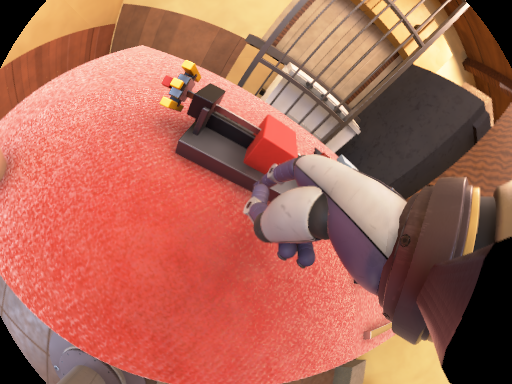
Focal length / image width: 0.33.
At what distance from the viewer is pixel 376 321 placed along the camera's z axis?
268 mm

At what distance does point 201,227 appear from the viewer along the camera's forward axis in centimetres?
19.6

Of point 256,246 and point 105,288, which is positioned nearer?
point 105,288

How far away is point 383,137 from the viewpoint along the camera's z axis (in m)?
0.98

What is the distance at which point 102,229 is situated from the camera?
0.13 metres

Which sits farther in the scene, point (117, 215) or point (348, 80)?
point (348, 80)

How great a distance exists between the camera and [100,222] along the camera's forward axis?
128 millimetres

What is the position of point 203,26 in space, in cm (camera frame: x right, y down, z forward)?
(-52.4, -165.1, 107.7)

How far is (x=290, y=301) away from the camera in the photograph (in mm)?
202

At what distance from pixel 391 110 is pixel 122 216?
5.310 feet

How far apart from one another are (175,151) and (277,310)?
26.1 centimetres

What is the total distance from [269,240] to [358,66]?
1981 millimetres

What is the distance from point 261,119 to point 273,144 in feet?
0.81

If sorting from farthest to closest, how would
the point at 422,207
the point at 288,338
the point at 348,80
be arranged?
the point at 348,80 → the point at 288,338 → the point at 422,207

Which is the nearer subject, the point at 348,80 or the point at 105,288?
the point at 105,288

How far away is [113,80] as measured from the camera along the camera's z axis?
221 mm

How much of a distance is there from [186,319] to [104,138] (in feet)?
0.84

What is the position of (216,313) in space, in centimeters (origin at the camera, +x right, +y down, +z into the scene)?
(-4.3, 13.1, 14.9)

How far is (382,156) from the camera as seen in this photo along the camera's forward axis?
945 mm

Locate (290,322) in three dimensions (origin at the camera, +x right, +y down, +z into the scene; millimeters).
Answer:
(47, 178, 183)

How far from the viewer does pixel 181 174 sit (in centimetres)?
21.8

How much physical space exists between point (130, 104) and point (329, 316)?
0.51 meters

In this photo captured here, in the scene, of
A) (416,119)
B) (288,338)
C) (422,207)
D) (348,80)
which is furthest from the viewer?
(348,80)
